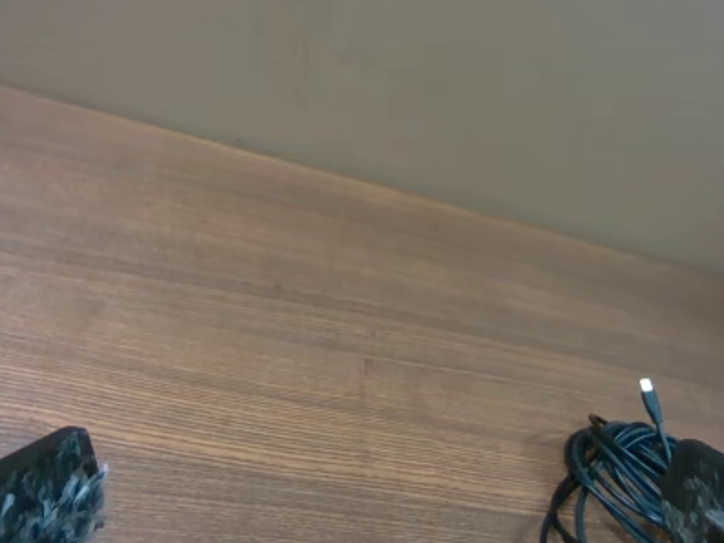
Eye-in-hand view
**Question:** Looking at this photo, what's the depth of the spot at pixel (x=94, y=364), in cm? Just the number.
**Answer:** 32.2

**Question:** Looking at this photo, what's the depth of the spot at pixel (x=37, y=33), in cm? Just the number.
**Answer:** 55.3

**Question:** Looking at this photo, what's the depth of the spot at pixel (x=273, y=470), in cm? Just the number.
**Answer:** 29.9

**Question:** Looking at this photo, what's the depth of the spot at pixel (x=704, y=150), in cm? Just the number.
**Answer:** 63.6

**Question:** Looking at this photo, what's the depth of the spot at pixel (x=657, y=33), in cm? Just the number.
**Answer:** 56.6

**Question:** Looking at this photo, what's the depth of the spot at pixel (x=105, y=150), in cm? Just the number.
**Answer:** 51.9

